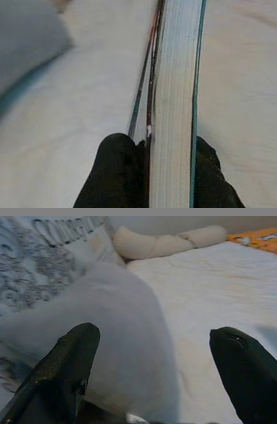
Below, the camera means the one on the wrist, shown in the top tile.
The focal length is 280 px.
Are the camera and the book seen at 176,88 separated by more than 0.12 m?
No
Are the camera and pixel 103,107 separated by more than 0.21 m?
Yes
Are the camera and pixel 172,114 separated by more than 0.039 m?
Yes
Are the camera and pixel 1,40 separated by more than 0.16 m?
Yes
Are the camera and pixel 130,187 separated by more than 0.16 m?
No
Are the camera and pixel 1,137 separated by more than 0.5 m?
No
